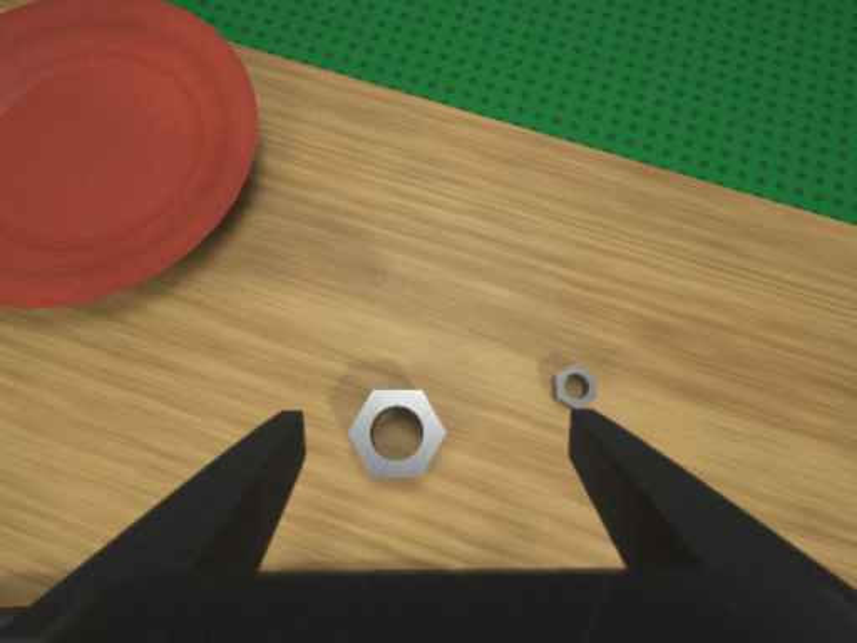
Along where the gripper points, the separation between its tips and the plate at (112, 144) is 16.1 centimeters.
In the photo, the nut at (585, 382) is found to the right of the gripper.
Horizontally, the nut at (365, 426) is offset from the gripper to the left.
